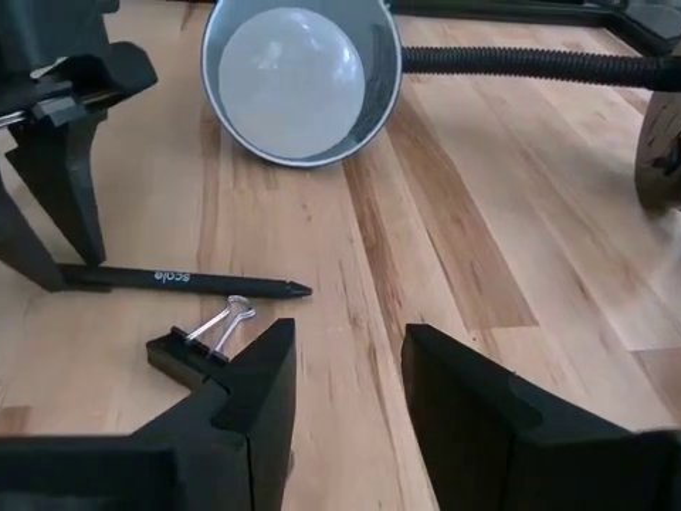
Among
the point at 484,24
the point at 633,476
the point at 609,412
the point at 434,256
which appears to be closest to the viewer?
the point at 633,476

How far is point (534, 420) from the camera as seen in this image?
62 mm

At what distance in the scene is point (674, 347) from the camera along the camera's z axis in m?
0.262

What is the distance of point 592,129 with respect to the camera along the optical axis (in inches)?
16.54

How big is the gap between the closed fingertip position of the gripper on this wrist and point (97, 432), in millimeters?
138

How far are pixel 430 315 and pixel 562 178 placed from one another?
18.6cm

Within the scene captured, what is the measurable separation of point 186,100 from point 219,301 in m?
0.205

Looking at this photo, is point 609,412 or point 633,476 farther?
point 609,412

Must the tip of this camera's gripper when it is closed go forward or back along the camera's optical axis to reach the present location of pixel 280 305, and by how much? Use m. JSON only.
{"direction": "forward", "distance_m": 0.131}

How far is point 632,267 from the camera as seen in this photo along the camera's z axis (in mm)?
302

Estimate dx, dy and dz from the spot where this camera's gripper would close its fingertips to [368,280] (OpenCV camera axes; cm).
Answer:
(1.2, -0.5, 15.2)

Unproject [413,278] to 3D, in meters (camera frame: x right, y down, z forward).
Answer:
(0.041, 0.013, 0.267)

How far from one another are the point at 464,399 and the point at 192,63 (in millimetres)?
416

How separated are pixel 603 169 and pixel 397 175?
174 mm

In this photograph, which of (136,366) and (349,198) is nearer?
(136,366)

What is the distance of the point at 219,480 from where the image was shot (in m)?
0.045

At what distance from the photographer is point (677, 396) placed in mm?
240

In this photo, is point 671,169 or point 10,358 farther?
point 671,169

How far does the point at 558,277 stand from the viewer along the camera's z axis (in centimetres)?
28.6

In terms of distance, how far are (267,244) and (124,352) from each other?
98 millimetres

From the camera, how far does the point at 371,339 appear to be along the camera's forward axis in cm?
23.5

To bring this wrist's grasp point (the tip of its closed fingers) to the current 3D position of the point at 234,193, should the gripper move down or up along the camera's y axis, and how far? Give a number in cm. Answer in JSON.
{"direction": "up", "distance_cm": 5.9}

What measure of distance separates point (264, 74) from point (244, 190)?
0.075m

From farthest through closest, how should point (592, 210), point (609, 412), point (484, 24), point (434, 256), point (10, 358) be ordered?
point (484, 24) → point (592, 210) → point (434, 256) → point (609, 412) → point (10, 358)

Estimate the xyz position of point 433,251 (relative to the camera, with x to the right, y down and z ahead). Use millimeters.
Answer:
(56, -2, 285)

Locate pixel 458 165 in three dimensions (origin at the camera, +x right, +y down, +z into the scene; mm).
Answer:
(89, -68, 353)

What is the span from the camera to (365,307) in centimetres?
24.8
